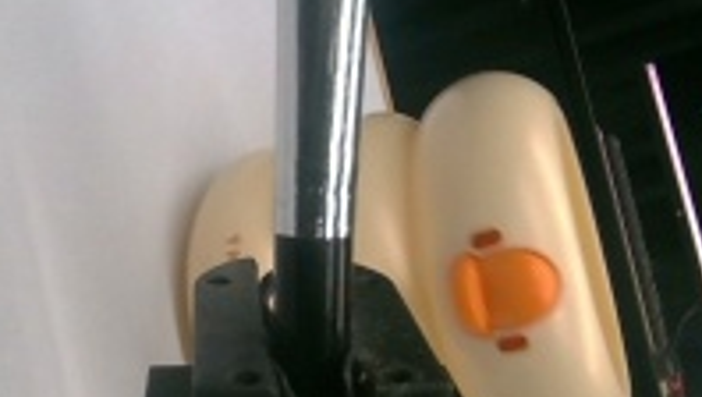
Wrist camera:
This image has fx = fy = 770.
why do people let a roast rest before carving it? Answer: resting helps the meat hold on to its juices when it's cut.
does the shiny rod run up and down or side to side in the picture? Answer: it runs up and down.
Tell me how far it is between the point at (150, 225) and the point at (647, 210). Use cm. Answer in a sentence. Answer: It's about 161.7 centimetres.
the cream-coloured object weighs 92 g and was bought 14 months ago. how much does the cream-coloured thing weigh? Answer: it weighs 92 g.
Which has the larger depth value, the point located at (327, 47) or the point at (608, 207)? Answer in a sentence. Answer: It would be the point at (608, 207).
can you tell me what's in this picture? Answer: a shiny metal rod with a black lower part stands in front of a rounded cream-coloured object with an orange button-like piece, with a pale surface on the left and a dark background on the right.
What depth would a depth sensor at the camera report for the point at (647, 210)? Use cm. Tell me briefly. Answer: 168.5 centimetres.
